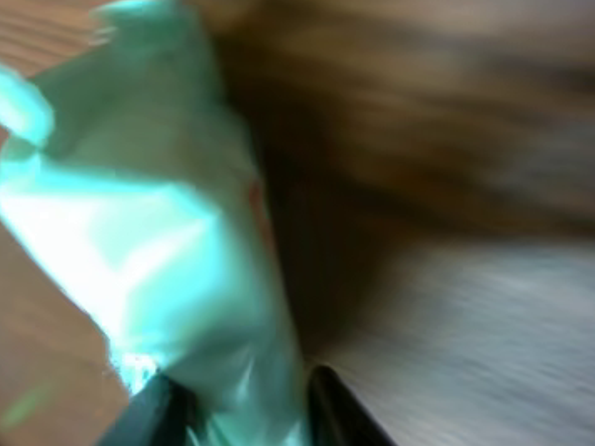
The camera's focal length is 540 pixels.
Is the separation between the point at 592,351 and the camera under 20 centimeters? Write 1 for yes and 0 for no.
1
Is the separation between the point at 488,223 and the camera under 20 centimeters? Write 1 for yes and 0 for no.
1
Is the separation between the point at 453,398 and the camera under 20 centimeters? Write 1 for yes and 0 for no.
1
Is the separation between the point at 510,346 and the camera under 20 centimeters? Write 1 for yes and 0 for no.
1
